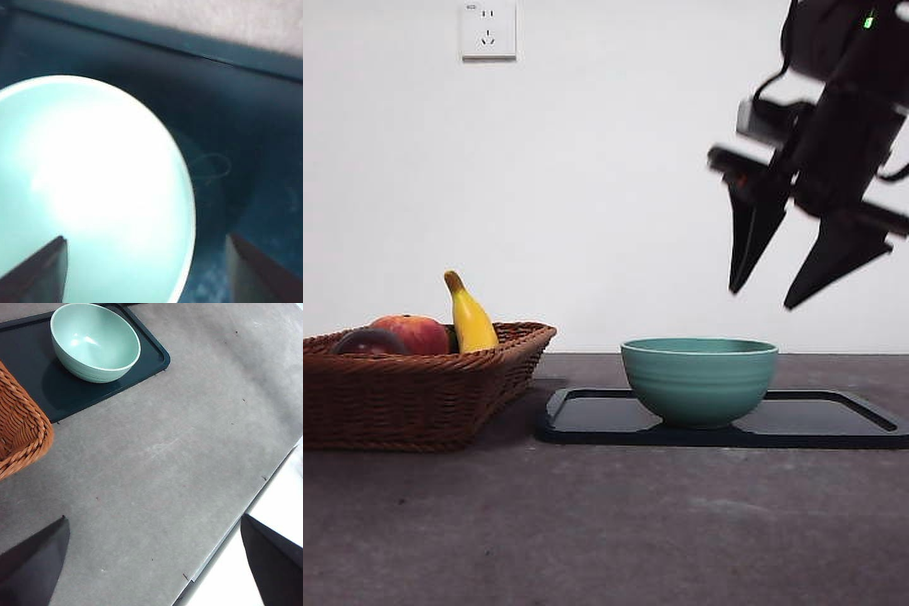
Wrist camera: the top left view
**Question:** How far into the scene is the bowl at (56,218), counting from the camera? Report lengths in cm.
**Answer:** 22.3 cm

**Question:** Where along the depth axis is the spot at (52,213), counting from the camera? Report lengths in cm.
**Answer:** 22.2 cm

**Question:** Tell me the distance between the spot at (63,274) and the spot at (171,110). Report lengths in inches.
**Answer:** 4.8 in

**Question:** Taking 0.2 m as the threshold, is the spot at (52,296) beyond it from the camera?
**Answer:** No

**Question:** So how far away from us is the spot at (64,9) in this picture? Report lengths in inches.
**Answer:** 9.4 in

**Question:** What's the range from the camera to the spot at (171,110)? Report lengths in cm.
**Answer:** 21.9 cm

